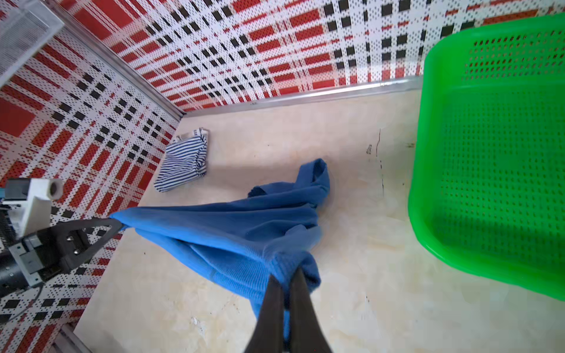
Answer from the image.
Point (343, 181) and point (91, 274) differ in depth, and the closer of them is point (343, 181).
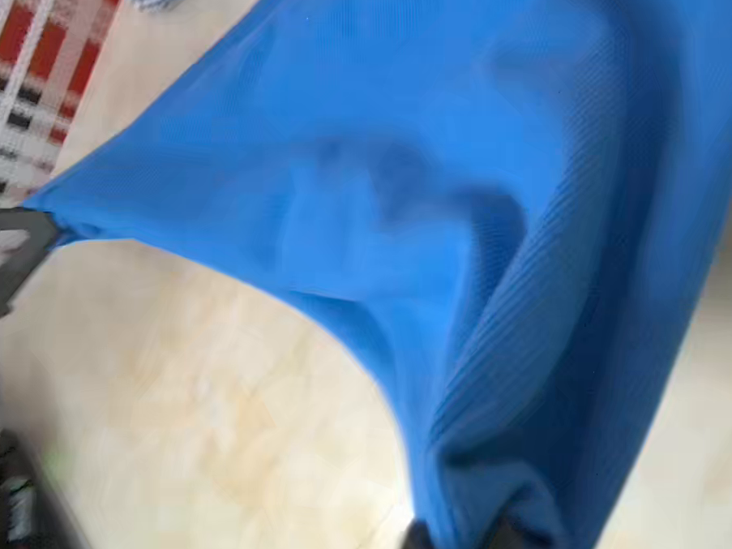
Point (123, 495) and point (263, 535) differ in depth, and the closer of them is point (263, 535).
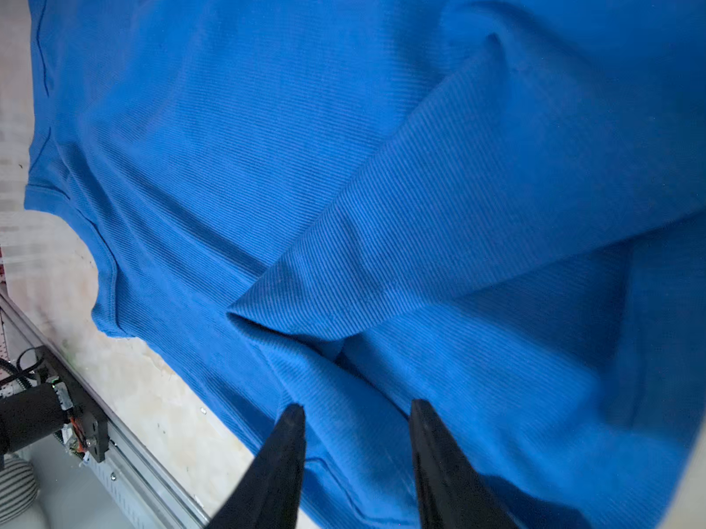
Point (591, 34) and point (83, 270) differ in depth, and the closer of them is point (591, 34).
